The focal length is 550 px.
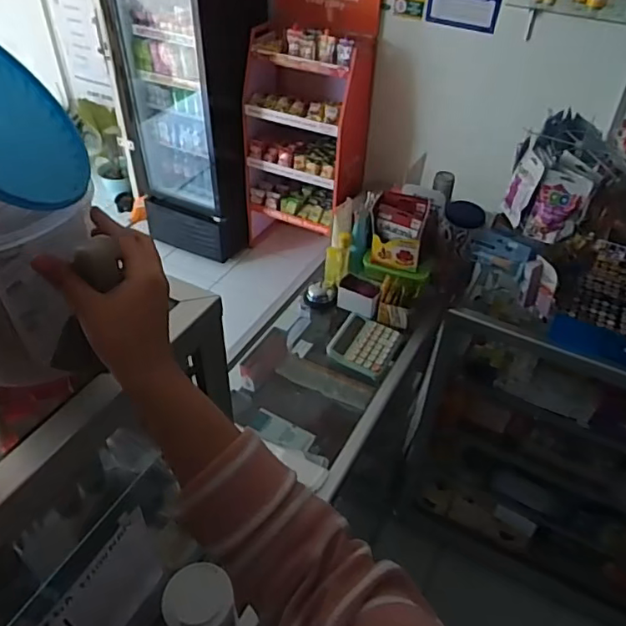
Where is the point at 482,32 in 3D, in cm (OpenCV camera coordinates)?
(72.9, -120.7, 235.6)

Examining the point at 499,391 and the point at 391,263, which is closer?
the point at 391,263

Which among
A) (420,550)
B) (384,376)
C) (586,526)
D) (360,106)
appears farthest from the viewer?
(360,106)

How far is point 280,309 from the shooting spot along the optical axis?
55.39 inches

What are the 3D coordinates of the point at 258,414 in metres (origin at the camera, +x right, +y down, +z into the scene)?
(-0.126, 0.233, 1.257)

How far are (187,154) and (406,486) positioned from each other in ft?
6.343

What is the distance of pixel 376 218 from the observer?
4.091 ft

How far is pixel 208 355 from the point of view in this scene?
60.2cm

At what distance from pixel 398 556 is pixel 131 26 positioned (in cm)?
250.4

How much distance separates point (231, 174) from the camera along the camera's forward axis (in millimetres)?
2811

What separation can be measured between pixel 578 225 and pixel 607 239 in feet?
4.852

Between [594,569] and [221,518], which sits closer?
[221,518]

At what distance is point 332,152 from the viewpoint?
2.606 m

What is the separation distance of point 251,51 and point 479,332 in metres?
1.783

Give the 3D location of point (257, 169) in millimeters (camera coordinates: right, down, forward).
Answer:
(-291, -754, 2862)

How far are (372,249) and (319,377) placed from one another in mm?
350

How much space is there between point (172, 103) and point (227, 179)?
44.2cm

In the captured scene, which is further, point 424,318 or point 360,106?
point 360,106

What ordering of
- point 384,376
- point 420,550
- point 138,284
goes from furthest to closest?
point 420,550
point 384,376
point 138,284

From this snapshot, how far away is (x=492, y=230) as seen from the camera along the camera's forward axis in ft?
4.096

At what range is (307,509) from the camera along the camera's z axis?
0.420 meters

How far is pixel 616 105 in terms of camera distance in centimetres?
239.4

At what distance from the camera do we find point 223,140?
8.852 ft
